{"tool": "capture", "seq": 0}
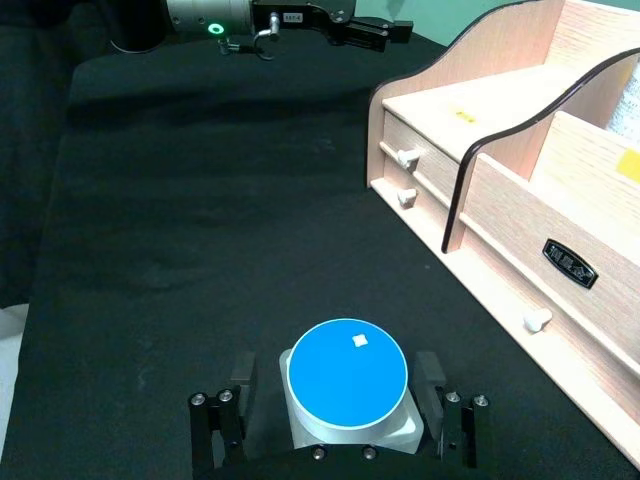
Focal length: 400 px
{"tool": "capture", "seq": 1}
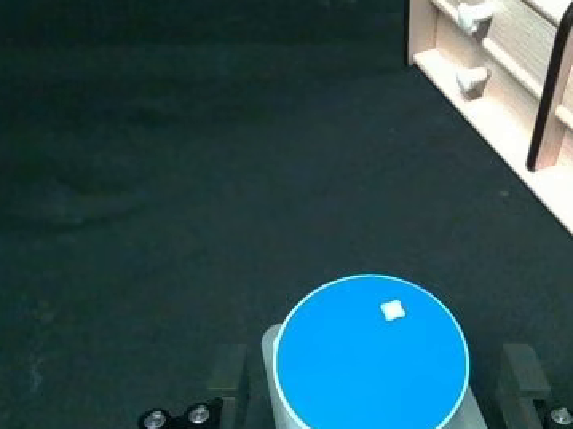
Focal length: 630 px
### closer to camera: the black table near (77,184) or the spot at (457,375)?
That's the spot at (457,375).

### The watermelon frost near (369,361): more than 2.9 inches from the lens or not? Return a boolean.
true

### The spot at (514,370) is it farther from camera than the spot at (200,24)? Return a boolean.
false

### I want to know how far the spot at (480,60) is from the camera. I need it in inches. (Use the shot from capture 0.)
Roughly 13.0 inches.

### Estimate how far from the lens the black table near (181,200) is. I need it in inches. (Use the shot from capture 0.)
Roughly 14.6 inches.

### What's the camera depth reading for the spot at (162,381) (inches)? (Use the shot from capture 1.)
That's 9.4 inches.

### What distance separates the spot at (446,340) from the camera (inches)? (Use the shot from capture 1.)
Somewhere near 6.5 inches.

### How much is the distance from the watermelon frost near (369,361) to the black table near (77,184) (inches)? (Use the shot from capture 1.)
Roughly 8.0 inches in a straight line.

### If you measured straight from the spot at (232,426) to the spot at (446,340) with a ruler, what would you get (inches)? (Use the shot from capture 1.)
Close to 2.3 inches.

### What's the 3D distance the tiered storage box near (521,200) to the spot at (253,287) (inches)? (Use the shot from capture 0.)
About 7.2 inches apart.

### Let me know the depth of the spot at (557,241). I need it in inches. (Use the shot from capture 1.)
Roughly 10.3 inches.

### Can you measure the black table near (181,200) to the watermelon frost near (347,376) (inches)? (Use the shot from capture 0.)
Close to 10.6 inches.

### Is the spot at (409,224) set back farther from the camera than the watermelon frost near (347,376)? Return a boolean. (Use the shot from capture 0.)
true

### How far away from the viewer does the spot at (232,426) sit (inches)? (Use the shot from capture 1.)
That's 5.8 inches.

